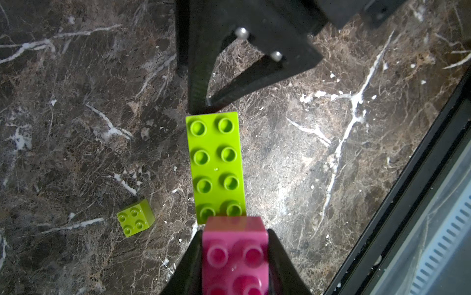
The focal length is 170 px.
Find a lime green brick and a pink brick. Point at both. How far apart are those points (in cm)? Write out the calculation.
Lime green brick: at (213, 134), depth: about 10.0 cm
Pink brick: at (234, 237), depth: about 7.3 cm
Offset across the image: about 4.5 cm
Depth offset = 10.0 - 7.3 = 2.7 cm
Distance = sqrt(offset across the image^2 + depth offset^2) = sqrt(4.5^2 + 2.7^2) = 5.2 cm
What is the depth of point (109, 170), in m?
0.22
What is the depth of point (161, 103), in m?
0.22
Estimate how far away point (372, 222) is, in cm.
24.0
